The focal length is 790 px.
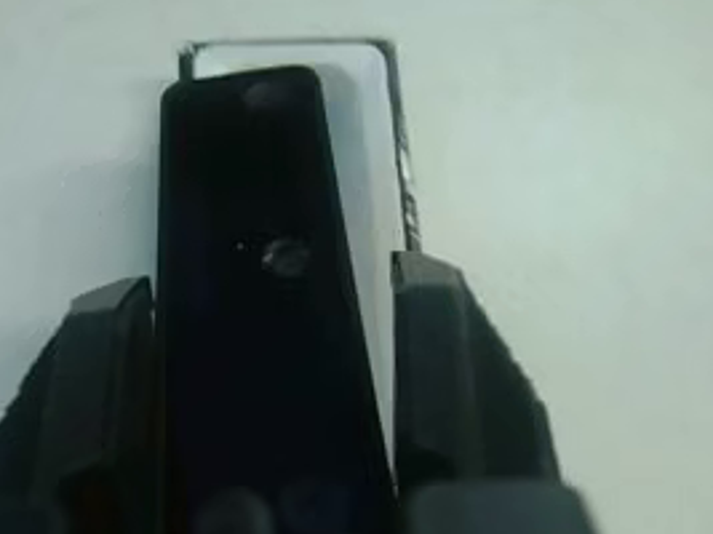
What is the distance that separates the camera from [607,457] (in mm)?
180

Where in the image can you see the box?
(369,145)

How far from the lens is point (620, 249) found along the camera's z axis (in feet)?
0.655

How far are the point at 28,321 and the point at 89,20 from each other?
8.2cm

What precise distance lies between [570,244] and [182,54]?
0.106 metres

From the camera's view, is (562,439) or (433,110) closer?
(562,439)

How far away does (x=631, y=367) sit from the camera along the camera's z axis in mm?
189

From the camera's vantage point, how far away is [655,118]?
215 mm

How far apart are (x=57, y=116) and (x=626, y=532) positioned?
16.1 centimetres

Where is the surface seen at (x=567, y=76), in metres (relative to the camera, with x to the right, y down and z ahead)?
(0.053, -0.049, 0.216)

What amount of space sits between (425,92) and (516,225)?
4.2 cm

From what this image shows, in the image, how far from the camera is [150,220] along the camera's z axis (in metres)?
0.182

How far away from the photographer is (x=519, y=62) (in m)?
0.215

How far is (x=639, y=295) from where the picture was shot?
19.6 centimetres

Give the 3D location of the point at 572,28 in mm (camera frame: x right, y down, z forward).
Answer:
(56, -63, 222)

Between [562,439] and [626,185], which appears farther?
[626,185]

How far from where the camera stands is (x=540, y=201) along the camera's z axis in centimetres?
20.2
